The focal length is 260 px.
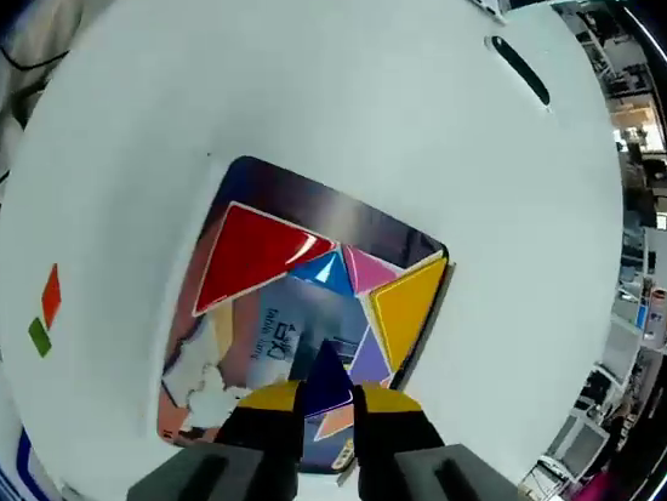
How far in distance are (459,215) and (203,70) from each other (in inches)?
8.53

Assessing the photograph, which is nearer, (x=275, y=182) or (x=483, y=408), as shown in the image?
(x=275, y=182)

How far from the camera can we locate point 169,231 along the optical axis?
5.19 inches

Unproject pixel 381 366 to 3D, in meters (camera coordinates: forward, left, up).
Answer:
(0.148, -0.031, -0.074)

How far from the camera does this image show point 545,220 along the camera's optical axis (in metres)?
0.21

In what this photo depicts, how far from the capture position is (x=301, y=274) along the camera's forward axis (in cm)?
13.5

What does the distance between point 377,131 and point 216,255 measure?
0.423ft

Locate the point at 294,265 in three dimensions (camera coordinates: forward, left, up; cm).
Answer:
(13.4, 2.1, -0.8)

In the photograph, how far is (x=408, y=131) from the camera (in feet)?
0.55

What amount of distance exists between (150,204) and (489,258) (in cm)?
25.7

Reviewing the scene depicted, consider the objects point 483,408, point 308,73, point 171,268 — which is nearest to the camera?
point 171,268

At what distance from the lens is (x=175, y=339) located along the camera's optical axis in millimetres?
115

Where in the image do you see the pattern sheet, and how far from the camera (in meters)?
(239, 191), 0.125 meters

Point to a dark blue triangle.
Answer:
(326,376)

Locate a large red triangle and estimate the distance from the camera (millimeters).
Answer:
(255, 257), 128 millimeters

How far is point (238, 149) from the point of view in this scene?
0.14m

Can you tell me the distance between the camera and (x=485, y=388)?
0.687 ft

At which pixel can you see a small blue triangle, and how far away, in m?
[326,271], 0.138 m

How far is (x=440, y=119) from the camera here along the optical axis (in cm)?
17.3

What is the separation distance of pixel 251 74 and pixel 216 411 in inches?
8.68

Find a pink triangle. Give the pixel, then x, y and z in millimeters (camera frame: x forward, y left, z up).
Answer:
(368,267), at (145, -20, -10)

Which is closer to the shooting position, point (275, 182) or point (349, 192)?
point (275, 182)
